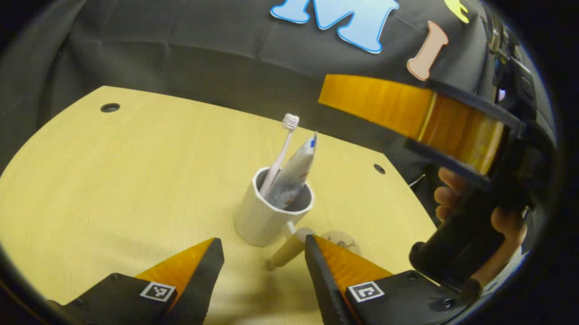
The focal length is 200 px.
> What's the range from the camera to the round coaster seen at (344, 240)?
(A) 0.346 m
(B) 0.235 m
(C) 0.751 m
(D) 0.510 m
A
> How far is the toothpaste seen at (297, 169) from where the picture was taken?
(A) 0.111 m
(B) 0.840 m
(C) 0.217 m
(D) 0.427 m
C
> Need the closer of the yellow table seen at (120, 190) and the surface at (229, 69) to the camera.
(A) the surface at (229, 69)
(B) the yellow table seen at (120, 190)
B
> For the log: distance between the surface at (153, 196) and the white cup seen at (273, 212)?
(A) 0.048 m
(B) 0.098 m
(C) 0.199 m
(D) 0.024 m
C
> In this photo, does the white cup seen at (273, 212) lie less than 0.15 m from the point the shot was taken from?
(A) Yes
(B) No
B
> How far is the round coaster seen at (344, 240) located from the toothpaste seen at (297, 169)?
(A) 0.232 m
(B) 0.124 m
A
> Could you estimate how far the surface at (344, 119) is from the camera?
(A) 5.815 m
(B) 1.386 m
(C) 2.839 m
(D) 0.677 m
D
